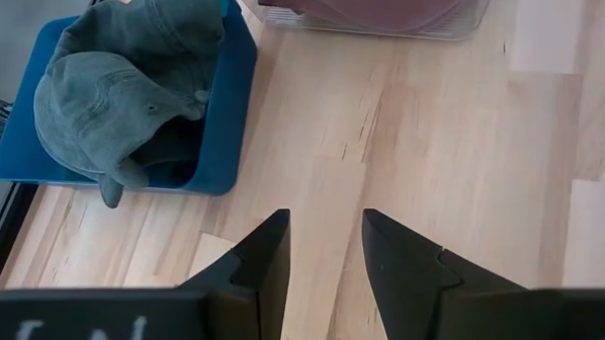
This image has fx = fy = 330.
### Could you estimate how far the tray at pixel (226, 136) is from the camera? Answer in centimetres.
28.6 centimetres.

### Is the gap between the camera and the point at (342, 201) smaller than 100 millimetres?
Nope.

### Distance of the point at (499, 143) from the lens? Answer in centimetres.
25.1 centimetres.

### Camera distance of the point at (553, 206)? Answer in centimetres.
22.9 centimetres.

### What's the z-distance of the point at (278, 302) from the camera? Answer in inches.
3.2 inches.

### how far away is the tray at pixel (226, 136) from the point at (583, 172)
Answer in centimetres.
27.1 centimetres.

